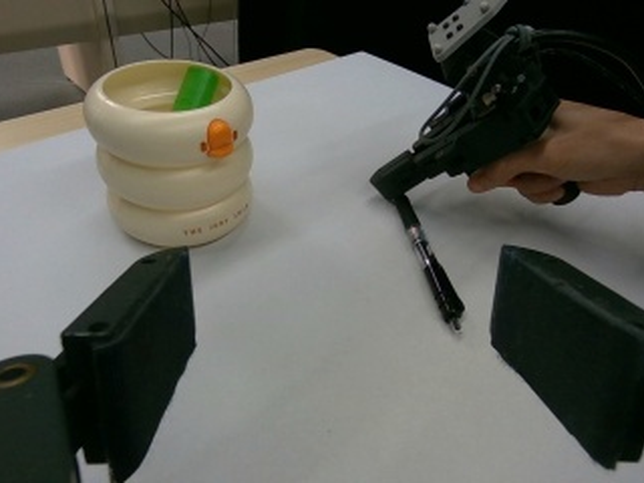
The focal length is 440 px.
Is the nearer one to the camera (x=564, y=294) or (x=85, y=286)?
(x=564, y=294)

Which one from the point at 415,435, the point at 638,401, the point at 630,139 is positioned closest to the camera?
the point at 638,401

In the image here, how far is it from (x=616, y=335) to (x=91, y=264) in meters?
0.29

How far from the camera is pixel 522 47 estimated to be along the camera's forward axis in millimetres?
267

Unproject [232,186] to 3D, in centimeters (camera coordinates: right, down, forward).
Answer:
(-5.9, -3.6, 28.6)

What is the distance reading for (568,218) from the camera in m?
0.38

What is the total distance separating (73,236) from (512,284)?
0.30 meters

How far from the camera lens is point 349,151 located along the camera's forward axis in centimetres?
42.6

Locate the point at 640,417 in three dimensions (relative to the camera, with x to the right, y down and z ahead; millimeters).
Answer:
(50, 28, 69)

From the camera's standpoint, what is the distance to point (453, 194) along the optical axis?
391 mm

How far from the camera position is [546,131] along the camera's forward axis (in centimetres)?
29.8

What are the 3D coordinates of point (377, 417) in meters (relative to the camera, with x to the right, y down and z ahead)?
(0.028, 0.091, 0.226)

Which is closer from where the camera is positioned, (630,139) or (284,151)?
(630,139)

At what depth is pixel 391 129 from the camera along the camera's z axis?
0.47 m

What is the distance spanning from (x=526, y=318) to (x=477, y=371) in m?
0.18

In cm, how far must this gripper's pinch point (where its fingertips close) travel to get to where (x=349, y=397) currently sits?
14.1

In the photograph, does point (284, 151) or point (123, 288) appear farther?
point (284, 151)

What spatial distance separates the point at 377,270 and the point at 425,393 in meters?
0.09

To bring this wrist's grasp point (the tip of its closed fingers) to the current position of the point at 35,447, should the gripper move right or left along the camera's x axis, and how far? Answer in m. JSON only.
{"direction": "left", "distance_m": 0.039}

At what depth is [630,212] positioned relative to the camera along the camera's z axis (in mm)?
399

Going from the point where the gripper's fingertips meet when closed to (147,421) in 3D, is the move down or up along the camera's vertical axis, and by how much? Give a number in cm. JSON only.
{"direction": "down", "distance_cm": 2.4}

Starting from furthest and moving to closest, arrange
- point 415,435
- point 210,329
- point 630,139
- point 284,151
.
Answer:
1. point 284,151
2. point 630,139
3. point 210,329
4. point 415,435

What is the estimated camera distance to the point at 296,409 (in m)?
0.22

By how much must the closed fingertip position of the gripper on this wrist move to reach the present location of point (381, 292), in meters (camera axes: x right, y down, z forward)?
(0.033, 0.027, 0.178)

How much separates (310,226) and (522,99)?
165 millimetres

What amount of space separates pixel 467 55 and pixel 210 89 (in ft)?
0.57

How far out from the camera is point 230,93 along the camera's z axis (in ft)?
0.87
